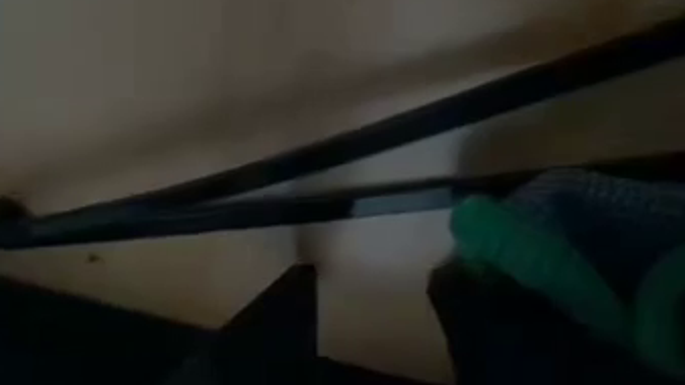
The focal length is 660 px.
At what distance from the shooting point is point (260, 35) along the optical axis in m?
0.086

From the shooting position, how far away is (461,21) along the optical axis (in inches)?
3.21

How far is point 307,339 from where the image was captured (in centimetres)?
9.0

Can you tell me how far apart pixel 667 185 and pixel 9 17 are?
0.316 ft

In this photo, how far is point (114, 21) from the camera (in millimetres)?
87

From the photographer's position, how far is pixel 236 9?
0.084m

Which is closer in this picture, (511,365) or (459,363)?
(511,365)

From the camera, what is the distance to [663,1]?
0.077m

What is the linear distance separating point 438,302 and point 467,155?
29 millimetres

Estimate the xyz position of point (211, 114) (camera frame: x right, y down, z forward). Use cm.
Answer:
(-1.9, -1.2, 9.7)

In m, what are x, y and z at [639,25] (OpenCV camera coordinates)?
(0.036, -0.020, 0.079)

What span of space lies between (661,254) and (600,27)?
0.039 m

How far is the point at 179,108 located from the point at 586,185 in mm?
61

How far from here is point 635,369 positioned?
70mm

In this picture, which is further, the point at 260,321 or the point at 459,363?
the point at 459,363

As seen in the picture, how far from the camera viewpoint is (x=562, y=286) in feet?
0.317
